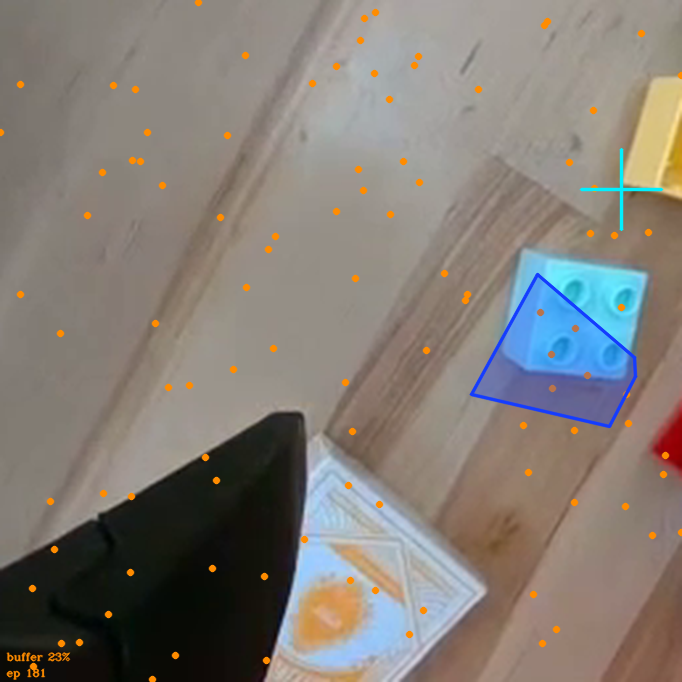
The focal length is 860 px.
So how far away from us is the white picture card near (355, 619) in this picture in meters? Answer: 0.235 metres
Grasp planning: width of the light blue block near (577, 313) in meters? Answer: 0.037 metres
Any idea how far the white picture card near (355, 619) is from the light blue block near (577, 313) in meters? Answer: 0.104 metres
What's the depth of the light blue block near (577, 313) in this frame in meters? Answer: 0.238 metres
